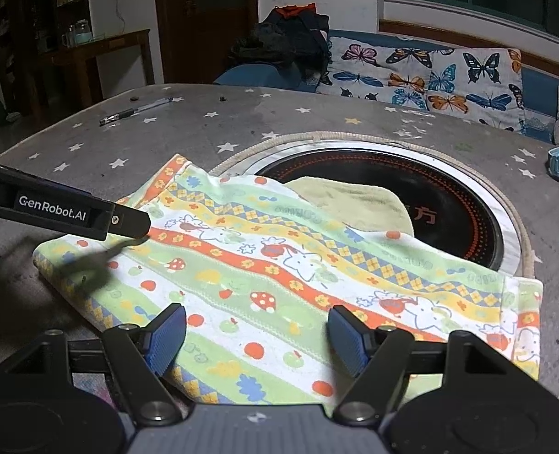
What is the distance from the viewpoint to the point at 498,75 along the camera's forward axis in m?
1.421

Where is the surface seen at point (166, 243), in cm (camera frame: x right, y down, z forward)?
(-7.3, 1.1, 21.4)

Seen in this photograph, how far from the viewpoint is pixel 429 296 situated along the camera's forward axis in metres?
0.181

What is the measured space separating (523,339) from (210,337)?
0.573 feet

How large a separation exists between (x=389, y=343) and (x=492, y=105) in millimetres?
1900

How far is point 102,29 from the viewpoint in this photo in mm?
2361

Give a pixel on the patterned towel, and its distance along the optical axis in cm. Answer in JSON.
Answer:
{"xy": [279, 274], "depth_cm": 18.6}

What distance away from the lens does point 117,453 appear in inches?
1.61

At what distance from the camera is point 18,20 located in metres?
2.470

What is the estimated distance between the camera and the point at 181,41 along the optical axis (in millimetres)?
2306

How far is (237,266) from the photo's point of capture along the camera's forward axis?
0.191m

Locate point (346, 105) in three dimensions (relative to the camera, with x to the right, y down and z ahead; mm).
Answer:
(111, -197, 527)

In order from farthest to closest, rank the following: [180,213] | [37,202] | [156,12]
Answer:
1. [156,12]
2. [180,213]
3. [37,202]

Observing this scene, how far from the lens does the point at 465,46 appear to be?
1.735 meters

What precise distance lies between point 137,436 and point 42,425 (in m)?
0.018

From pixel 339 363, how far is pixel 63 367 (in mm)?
119

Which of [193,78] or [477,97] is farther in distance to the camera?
[193,78]

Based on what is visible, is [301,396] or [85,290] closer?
[301,396]
